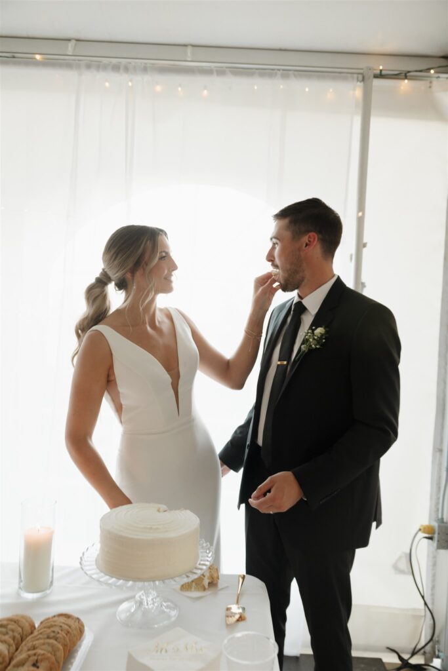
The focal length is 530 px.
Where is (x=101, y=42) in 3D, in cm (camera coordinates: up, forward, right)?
(168, 305, -70)

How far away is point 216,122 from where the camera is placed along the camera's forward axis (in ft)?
9.92

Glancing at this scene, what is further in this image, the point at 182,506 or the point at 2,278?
the point at 2,278

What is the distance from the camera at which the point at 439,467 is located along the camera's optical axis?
3.06m

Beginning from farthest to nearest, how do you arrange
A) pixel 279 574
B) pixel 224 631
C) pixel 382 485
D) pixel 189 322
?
pixel 382 485 > pixel 189 322 > pixel 279 574 > pixel 224 631

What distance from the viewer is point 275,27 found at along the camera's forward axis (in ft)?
9.25

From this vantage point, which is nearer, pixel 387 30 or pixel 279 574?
pixel 279 574

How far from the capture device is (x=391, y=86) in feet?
10.1

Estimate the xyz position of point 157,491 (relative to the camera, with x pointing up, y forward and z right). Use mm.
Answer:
(-646, 2209, -275)

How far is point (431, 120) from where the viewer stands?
3.06m

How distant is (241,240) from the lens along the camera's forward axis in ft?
9.89

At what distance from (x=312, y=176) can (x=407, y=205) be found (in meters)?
0.58

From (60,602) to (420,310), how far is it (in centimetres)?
244

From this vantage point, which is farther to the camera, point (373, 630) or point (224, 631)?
point (373, 630)

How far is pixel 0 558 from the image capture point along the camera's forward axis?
10.2 feet

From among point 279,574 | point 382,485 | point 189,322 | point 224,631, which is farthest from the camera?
point 382,485

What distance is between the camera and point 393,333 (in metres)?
1.94

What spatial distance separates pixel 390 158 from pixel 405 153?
9cm

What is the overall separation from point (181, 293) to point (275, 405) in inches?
47.0

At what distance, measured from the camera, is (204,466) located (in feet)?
7.52

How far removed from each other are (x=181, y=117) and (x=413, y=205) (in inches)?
55.9

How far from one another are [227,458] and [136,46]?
235 centimetres

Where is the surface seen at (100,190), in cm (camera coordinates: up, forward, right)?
(83, 304, -70)
